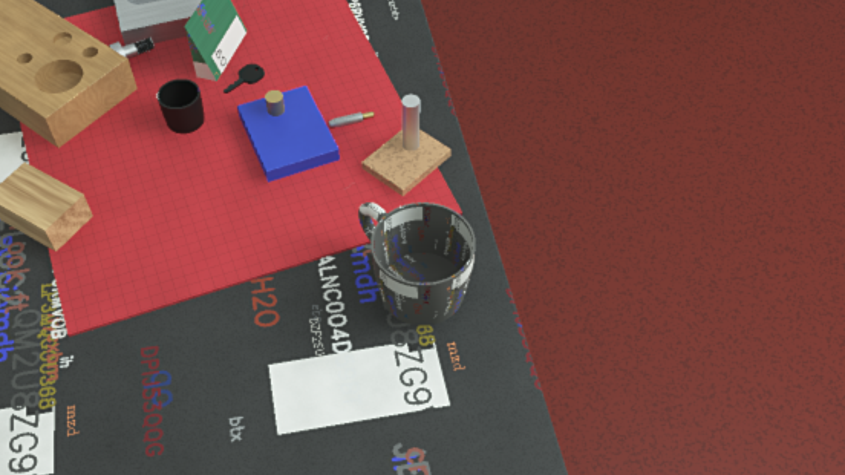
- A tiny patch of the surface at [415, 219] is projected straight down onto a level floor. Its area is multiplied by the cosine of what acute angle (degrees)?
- 87 degrees
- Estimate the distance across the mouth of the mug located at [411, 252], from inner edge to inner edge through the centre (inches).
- 2.9 inches
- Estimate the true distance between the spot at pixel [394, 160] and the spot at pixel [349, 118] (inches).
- 2.5 inches
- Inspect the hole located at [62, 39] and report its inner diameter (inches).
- 0.7 inches
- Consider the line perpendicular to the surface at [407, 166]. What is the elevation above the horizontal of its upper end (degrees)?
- 90 degrees
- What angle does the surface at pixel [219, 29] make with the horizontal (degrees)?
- 71 degrees
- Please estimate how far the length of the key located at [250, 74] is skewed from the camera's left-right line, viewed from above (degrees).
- 47 degrees
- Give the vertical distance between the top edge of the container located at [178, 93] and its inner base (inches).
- 1.1 inches
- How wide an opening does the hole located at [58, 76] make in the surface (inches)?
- 1.7 inches
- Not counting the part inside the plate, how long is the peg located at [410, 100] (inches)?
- 2.0 inches
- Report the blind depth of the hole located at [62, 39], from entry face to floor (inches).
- 0.2 inches
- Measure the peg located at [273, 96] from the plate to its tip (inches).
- 0.6 inches
